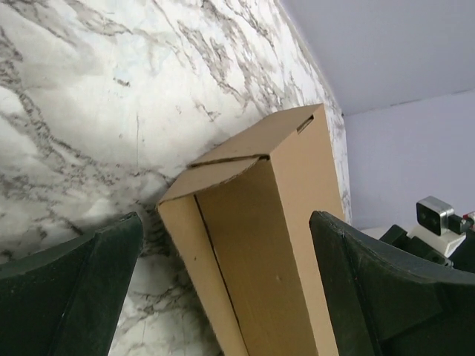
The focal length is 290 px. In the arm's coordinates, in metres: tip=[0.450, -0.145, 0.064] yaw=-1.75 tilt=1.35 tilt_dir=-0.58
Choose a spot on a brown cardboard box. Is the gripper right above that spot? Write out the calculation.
Brown cardboard box: pixel (236, 211)
Going straight down, the gripper lands at: (179, 221)
Error right in the image ≈ 0.037 m
Error up in the image ≈ 0.010 m
Image right, in the arm's axes = (cos(yaw), sin(yaw)) = (cos(-1.75), sin(-1.75)) = (-0.178, -0.984)
Image up, in the arm's axes = (-sin(yaw), cos(yaw)) = (0.984, -0.178)
Move = error right × image right + error up × image up = 0.037 × (-0.178, -0.984) + 0.010 × (0.984, -0.178) = (0.003, -0.038) m
Target = tip + move = (0.450, -0.145) + (0.003, -0.038) = (0.453, -0.183) m
Length of the move = √(0.003² + (-0.038)²) = 0.038 m
Lined up (within 0.02 m)? 0.038 ≥ 0.02, so no
